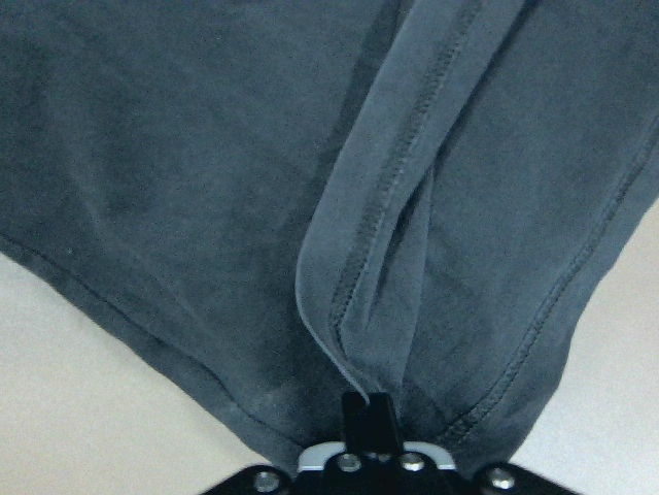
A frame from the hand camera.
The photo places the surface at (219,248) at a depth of 15.0 centimeters.
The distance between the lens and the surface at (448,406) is 16.0 centimeters.
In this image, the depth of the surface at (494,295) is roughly 16.6 centimeters.
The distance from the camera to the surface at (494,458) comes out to 15.8 centimeters.
